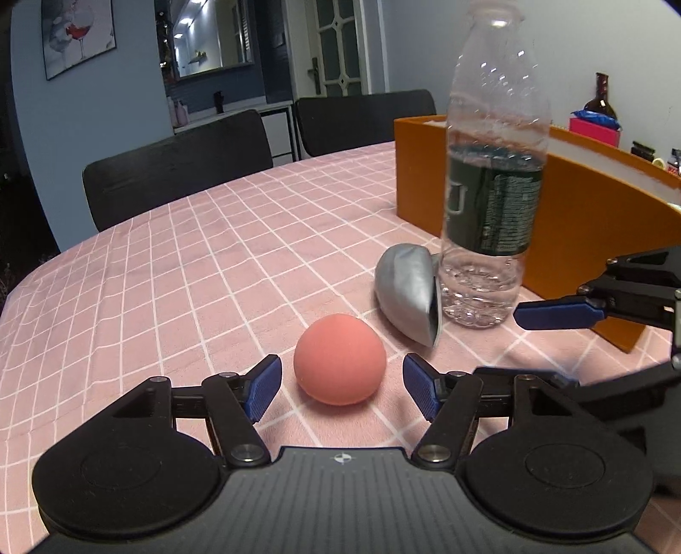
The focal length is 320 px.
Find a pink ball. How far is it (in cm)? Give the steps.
Position in the image: (339, 358)
Endpoints: (297, 342), (382, 378)
Size in pixels = √((382 − 297)² + (378 − 342)²) = 92 px
Actual size ≈ 4.6 cm
Distance = focal length × actual size / size in pixels = 320 × 4.6 / 92 = 16.0 cm
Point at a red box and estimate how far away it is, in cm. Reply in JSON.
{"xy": [582, 128], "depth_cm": 46.4}
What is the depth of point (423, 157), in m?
0.284
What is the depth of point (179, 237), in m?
0.381
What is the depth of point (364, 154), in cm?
61.2
